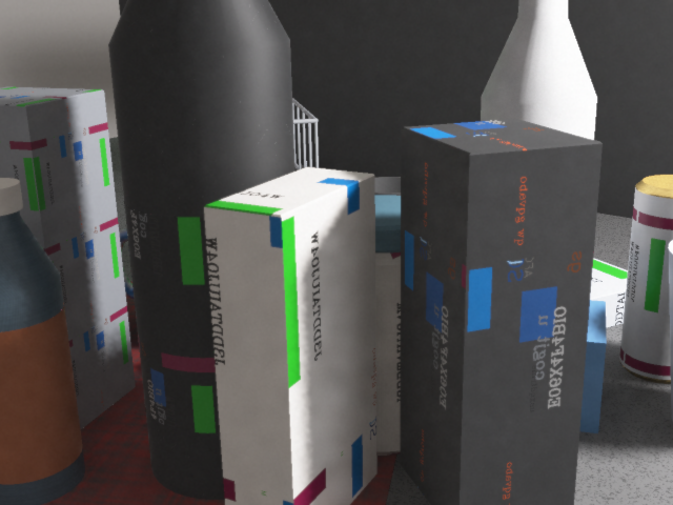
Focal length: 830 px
Depth-wise, of the box at (296, 337) and the can at (648, 266), the nearer is the box.
Between the can at (648, 266) and the box at (296, 337), the distance is 28.4 centimetres.
The distance of the point at (259, 296) from the point at (172, 314) is about 7.6 centimetres.
The distance between the lens and the point at (172, 314) is 41.1 centimetres.
Between the point at (256, 370) and the point at (131, 401), the lens is nearest to the point at (256, 370).
The actual distance between the point at (256, 370) and the point at (318, 182) is close to 9.2 centimetres.
As the crow flies, the point at (89, 326) to the point at (289, 29) is 83.1 centimetres.
